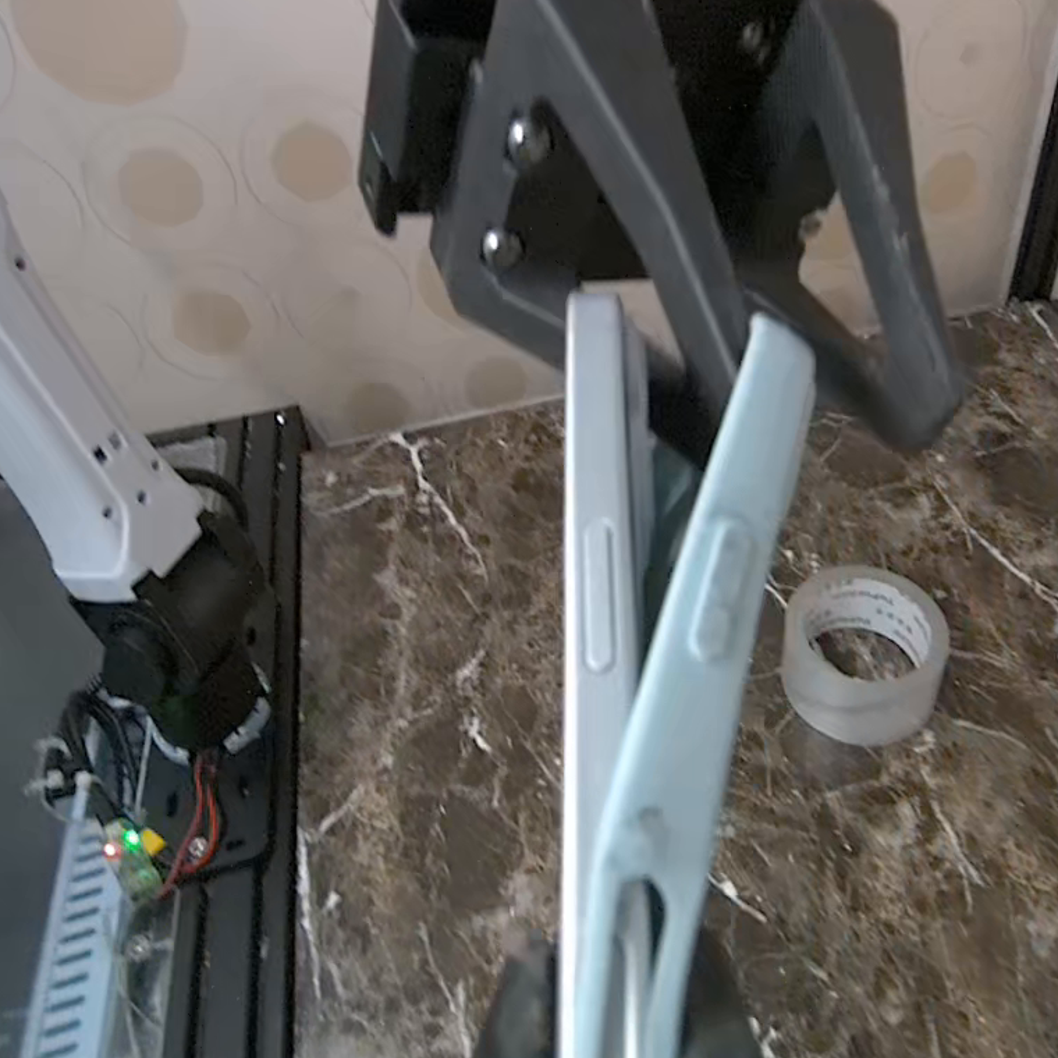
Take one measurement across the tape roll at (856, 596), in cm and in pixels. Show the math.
Physical size ≈ 10.5 cm
Edge pixels: (857, 743), (873, 569)
Size in pixels = √((873 - 857)² + (743 - 569)²) = 175 px
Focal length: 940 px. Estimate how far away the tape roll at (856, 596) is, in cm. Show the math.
Depth = focal length × physical size / size in pixels = 940 × 10.5 / 175 = 56.4 cm
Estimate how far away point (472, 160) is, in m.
0.167
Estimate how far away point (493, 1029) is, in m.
0.079
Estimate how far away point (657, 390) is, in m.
0.146
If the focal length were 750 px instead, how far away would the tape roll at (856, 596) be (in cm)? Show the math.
Depth = focal length × physical size / size in pixels = 750 × 10.5 / 175 = 45.0 cm
